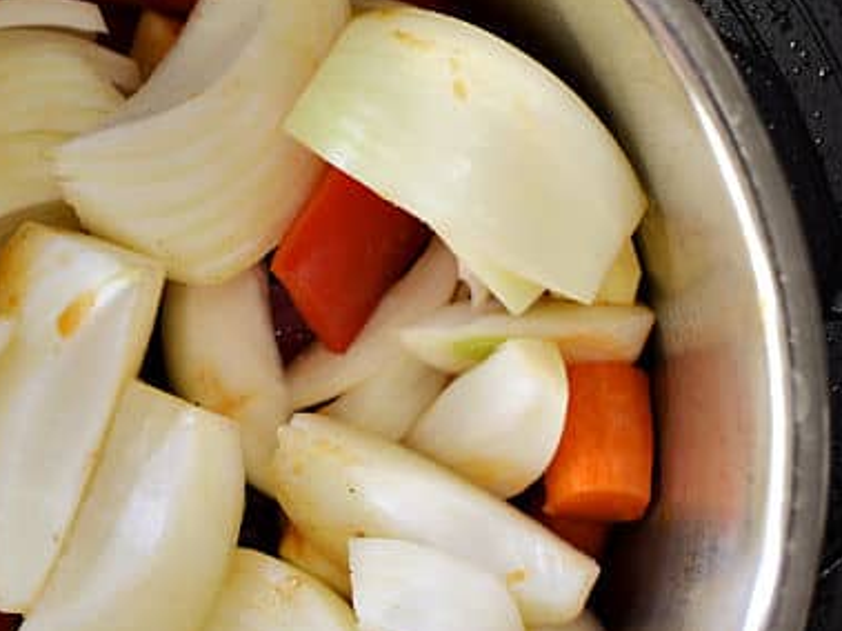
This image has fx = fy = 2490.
1. Find the distance between the orange carrot piece at [603, 447] and the camera. Report lengths in mm. Just the number.
377
2. Depth estimate for the white onion piece at [221, 109], please. Report lengths in mm. Just the number.
377
3. The spot at [485, 247] closer than 800 mm to the lens? Answer yes or no.
Yes
4. camera to the spot at [598, 449] distance pls
Report lengths in mm. Just the number.
376
5. Could you tell me how far apart the orange carrot piece at [603, 447] and the white onion piece at [221, 109] really are? Report lengths in mm. Just the number.
77
